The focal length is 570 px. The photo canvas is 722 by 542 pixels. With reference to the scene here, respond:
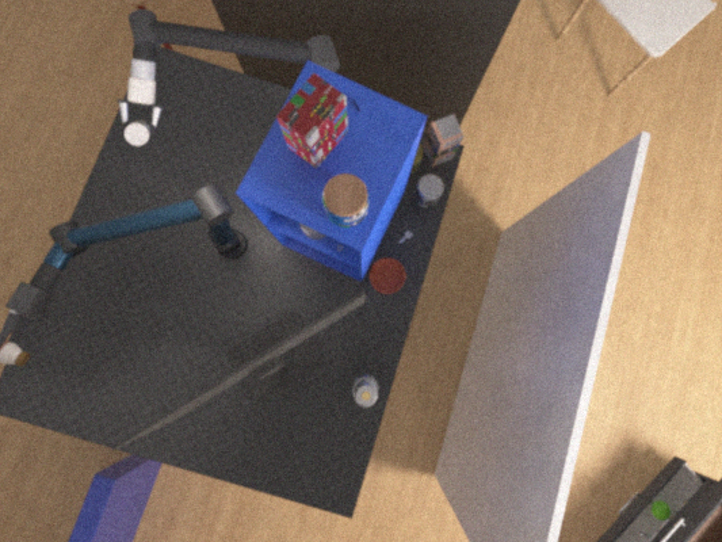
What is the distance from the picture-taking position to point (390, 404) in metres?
2.538

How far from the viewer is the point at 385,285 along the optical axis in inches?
64.68

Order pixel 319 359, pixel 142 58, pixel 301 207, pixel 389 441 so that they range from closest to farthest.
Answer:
pixel 301 207 < pixel 142 58 < pixel 319 359 < pixel 389 441

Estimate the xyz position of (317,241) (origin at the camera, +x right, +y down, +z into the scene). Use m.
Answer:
(-0.100, -0.068, 1.346)

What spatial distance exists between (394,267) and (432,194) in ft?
0.785

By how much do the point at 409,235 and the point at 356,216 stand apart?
2.341 ft

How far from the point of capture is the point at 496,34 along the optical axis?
1.642m

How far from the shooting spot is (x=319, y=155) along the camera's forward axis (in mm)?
1001

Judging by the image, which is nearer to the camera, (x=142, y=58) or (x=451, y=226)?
(x=142, y=58)

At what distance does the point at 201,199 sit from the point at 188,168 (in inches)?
19.52

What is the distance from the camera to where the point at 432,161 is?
5.393 ft

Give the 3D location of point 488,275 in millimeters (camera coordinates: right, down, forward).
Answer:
(584, 24, 2598)

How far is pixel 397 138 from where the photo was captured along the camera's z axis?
105.9 centimetres

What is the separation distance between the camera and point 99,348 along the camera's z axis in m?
1.629

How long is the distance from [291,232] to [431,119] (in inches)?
51.64

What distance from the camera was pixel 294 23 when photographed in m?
2.006

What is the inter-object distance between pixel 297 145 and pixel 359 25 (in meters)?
1.067

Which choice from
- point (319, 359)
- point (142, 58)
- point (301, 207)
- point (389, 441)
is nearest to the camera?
point (301, 207)

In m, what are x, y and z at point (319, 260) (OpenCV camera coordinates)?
(-0.118, -0.030, 1.649)

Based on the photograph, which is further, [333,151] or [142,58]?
[142,58]

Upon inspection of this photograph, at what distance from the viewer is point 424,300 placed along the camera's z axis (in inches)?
101.80

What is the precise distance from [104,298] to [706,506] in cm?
212.9
